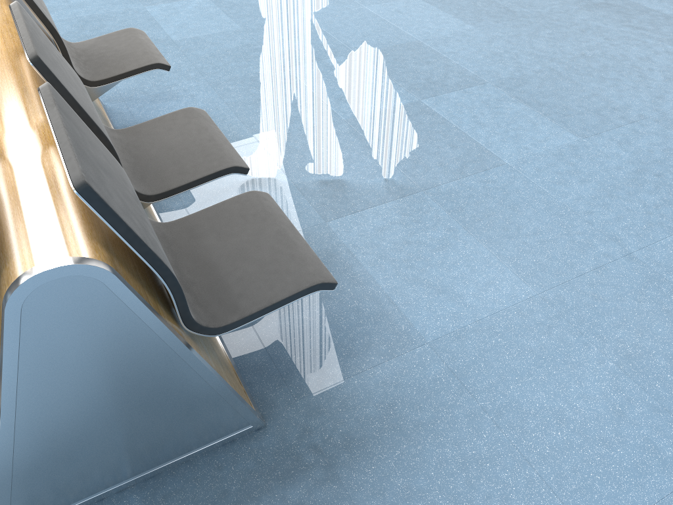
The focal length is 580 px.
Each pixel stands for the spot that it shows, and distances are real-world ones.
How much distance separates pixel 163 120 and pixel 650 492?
204 centimetres

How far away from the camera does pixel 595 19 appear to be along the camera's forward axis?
14.1 ft

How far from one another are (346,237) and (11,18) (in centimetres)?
146

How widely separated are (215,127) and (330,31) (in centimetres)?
214

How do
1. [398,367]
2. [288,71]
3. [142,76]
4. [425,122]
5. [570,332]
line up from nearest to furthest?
[398,367] → [570,332] → [288,71] → [425,122] → [142,76]

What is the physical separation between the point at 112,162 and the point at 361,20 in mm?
3148

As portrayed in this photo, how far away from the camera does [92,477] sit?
4.87 ft

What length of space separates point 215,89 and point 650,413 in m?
2.71

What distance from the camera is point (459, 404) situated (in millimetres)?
1782

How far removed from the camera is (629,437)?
1.70 m

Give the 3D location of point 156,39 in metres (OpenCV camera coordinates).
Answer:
(-1.21, -1.43, 3.91)

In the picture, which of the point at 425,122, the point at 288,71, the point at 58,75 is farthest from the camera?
the point at 425,122

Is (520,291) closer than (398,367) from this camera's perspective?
No

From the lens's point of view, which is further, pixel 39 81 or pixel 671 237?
pixel 671 237

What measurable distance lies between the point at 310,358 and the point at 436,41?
2.80 metres

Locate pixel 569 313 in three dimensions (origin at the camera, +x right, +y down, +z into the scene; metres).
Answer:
(0.83, 0.22, 2.07)

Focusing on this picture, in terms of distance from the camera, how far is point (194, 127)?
2211mm

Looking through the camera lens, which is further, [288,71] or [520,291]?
[288,71]

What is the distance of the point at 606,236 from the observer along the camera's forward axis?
94.4 inches

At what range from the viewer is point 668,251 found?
2.33 m

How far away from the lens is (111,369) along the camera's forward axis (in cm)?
129

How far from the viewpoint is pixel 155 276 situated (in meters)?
1.53

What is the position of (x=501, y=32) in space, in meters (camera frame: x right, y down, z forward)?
(1.15, -1.54, 4.07)
